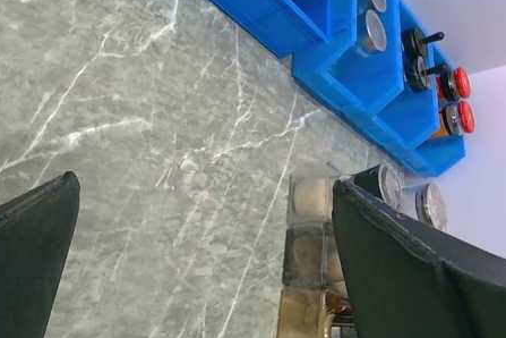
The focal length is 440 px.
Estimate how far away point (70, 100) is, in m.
0.406
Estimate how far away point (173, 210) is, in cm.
46.4
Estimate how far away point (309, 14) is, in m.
0.659
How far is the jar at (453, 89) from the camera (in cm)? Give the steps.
Physical size ≈ 6.2 cm
Opposite edges: (452, 71), (455, 101)
Apparent size = √((455 − 452)² + (101 − 71)²) = 30 px
Distance = focal length × physical size / apparent size = 440 × 6.2 / 30 = 90.9 cm
